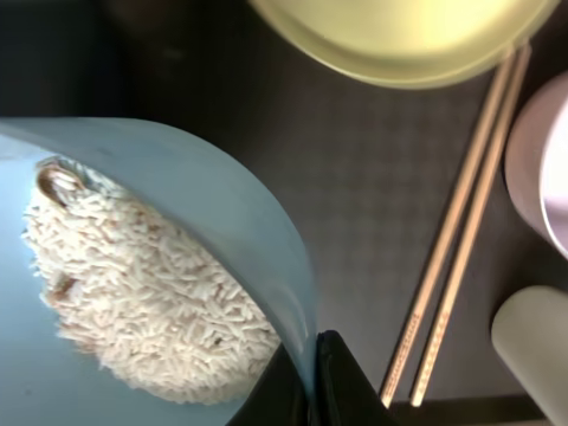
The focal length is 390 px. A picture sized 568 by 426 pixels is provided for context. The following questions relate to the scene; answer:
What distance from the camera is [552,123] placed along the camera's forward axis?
18.4 centimetres

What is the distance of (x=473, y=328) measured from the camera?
0.257 m

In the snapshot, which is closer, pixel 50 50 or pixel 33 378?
pixel 33 378

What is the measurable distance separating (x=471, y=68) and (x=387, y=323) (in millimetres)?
161

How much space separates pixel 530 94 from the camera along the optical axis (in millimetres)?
219

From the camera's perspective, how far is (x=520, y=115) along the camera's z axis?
0.219 metres

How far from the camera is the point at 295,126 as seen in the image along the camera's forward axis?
0.209 meters

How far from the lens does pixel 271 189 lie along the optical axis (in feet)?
0.713

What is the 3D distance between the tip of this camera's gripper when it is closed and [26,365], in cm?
9.5

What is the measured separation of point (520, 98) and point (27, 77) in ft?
0.865

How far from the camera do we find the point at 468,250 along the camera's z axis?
0.790ft

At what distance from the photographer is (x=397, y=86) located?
0.210m

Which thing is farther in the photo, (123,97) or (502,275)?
(502,275)

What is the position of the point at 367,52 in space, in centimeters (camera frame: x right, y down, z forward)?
(4.4, -8.5, 20.1)

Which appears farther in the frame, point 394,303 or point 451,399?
point 451,399

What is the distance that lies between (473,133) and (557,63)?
64 mm

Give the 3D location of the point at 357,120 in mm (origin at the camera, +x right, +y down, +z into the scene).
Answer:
(42, -52, 213)

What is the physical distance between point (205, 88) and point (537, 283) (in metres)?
0.250

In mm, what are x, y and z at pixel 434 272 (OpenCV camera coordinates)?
(98, 39, 242)

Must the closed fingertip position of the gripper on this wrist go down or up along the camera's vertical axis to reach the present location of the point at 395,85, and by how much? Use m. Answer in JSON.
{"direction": "up", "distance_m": 0.099}

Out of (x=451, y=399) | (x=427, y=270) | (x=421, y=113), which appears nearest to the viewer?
(x=421, y=113)

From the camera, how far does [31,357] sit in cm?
12.9

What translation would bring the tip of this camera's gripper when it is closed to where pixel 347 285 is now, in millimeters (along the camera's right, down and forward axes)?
(35, 11, 143)

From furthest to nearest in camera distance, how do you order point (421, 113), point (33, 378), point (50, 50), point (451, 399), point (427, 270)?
point (451, 399)
point (427, 270)
point (421, 113)
point (50, 50)
point (33, 378)

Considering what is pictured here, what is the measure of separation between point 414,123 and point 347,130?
0.132ft

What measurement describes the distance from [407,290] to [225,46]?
0.180 m

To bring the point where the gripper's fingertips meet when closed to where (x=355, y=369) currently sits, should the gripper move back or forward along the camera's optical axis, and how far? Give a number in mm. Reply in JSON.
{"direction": "back", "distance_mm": 25}
